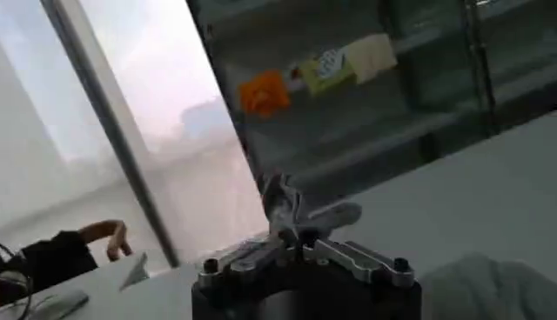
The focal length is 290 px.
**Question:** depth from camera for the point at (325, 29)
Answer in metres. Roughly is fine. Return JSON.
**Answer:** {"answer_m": 1.48}

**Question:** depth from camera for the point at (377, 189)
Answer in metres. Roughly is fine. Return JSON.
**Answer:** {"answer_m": 0.64}

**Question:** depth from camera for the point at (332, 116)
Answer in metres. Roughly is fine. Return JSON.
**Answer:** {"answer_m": 1.53}

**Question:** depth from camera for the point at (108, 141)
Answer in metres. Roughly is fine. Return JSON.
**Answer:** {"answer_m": 1.65}

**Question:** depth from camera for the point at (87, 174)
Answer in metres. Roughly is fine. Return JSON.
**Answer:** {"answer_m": 1.66}

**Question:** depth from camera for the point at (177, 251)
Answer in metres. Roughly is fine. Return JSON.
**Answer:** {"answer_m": 1.79}

